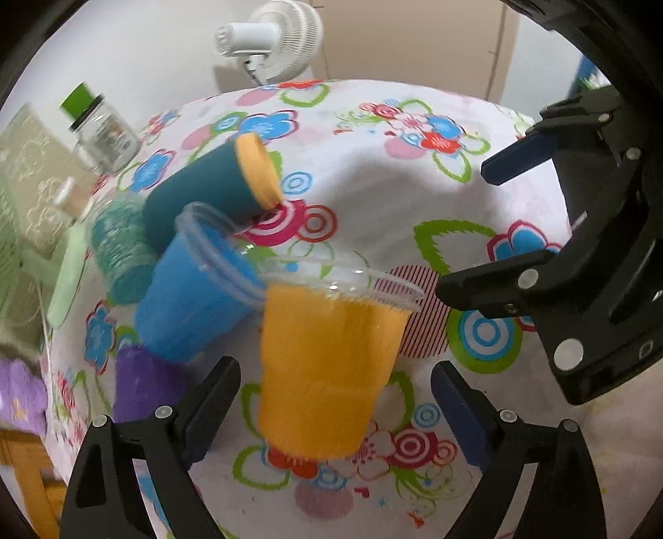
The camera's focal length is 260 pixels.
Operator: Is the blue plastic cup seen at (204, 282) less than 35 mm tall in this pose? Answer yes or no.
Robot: no
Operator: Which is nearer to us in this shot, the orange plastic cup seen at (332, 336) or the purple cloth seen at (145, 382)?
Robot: the orange plastic cup
